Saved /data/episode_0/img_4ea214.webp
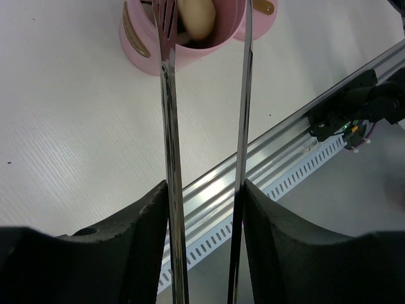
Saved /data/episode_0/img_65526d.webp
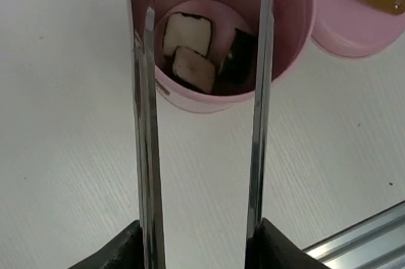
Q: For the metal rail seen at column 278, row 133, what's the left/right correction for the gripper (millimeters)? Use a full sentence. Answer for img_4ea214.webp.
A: Seen from the wrist camera, the metal rail seen at column 278, row 133 is offset from the fingertips by 137 millimetres right.
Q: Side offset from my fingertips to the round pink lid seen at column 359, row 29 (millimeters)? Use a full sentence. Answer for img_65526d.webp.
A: The side-to-side move that centers the gripper on the round pink lid seen at column 359, row 29 is 147 millimetres right.
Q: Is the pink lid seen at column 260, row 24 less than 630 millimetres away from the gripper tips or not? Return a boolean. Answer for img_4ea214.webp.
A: true
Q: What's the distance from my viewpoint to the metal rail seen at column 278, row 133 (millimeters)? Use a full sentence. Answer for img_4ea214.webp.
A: Looking through the camera, the metal rail seen at column 278, row 133 is about 459 millimetres away.
